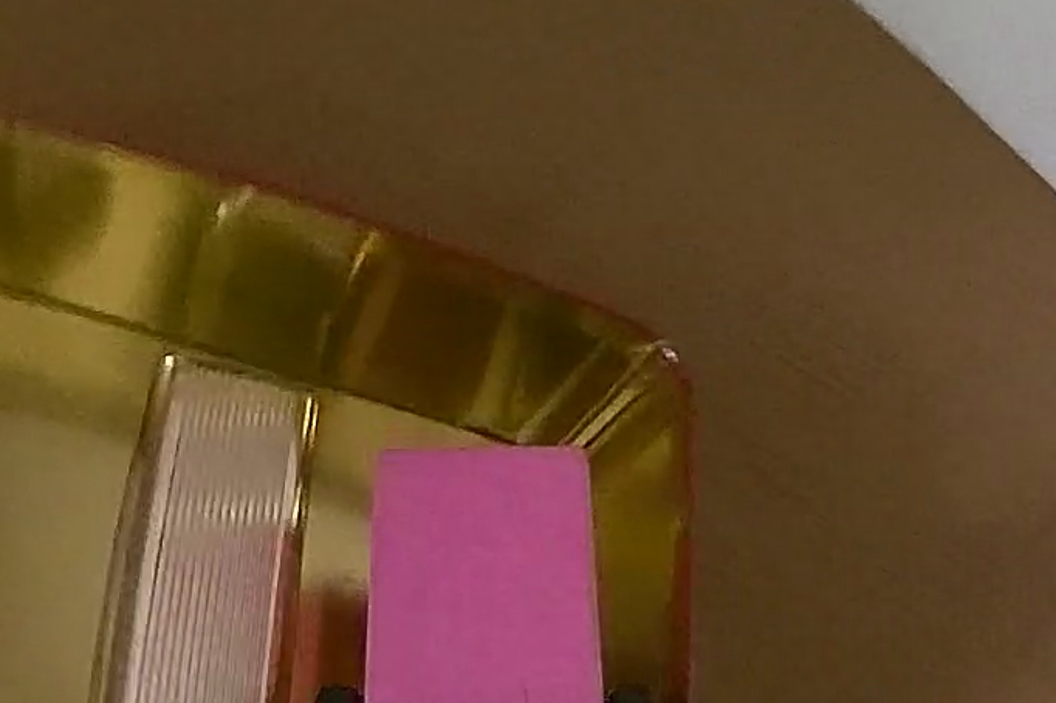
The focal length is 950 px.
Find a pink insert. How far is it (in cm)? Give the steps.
Location: (479, 641)
Endpoints: (366, 670), (600, 670)
Size in the image = 600 - 366 = 234 px
True size ≈ 2.9 cm
Distance = focal length × true size / size in the image = 950 × 2.9 / 234 = 11.8 cm
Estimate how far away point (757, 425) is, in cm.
22.0
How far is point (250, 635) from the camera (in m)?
0.149
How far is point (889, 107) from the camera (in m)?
0.303
